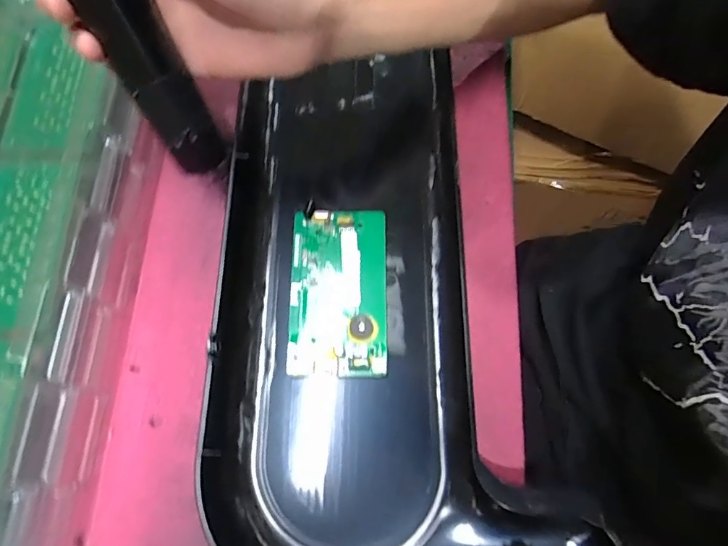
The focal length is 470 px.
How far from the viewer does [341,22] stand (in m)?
0.239

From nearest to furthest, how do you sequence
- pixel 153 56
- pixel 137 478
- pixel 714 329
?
pixel 153 56 → pixel 137 478 → pixel 714 329

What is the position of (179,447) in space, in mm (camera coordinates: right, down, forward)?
(-108, 103, 275)

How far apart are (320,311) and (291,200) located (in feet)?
0.522

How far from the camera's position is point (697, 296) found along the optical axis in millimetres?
319

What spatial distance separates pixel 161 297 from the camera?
303mm

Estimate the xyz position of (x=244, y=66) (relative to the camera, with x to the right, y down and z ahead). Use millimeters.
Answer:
(-65, -113, 255)

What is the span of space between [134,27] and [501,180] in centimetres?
23.6

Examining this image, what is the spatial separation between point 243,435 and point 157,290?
4.30 inches

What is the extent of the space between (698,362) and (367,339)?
0.740 ft

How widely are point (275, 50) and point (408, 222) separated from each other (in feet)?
0.743

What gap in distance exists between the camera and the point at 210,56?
0.254 meters

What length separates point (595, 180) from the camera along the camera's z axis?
638 millimetres

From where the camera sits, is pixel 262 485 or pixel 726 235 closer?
pixel 262 485

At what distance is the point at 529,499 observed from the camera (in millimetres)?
243

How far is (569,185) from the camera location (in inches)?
25.35

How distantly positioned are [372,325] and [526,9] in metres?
0.224

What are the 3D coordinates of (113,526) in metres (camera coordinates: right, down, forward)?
(-0.140, 0.142, 0.262)

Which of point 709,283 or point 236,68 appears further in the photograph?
point 709,283

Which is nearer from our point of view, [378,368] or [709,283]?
[378,368]

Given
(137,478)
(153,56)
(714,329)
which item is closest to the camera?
(153,56)

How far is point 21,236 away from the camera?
0.923ft

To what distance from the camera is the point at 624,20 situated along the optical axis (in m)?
0.293
